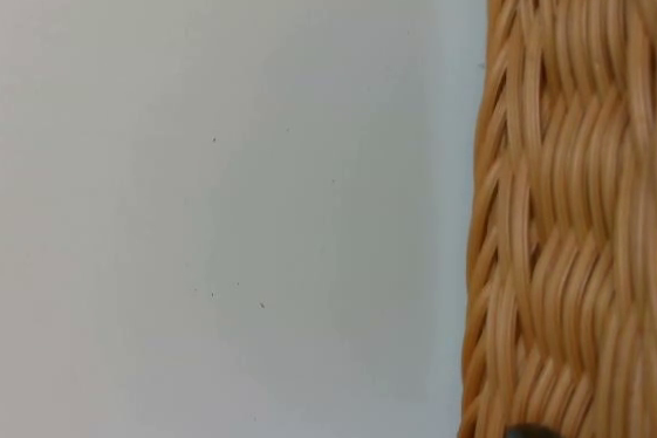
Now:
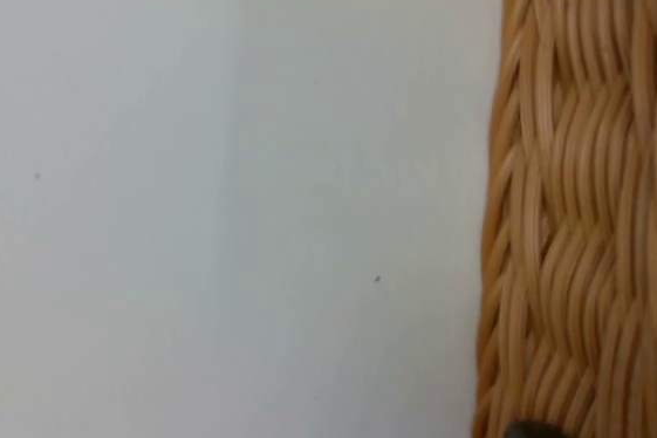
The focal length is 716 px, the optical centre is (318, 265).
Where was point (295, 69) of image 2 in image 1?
[153, 27]
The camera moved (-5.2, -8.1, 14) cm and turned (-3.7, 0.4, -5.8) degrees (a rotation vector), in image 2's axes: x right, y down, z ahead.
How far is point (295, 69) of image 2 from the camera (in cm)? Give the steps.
Same point in image 1: (153, 27)
Lens distortion: small
Corrected for the turn = (153, 27) rotated by (3.7, -0.4, 5.8) degrees = (172, -42)
Shift in x = 172 - 295 = -123 px
Pixels from centre = 172 - 318 = -146 px
Depth = (focal length * move right - pixels from centre * move ahead) / shift = (716 * (-5.2) - (-146) * 14) / (-123) = (-3723.2 - (-2044)) / (-123) = -1679.2 / (-123) = 13.7 cm
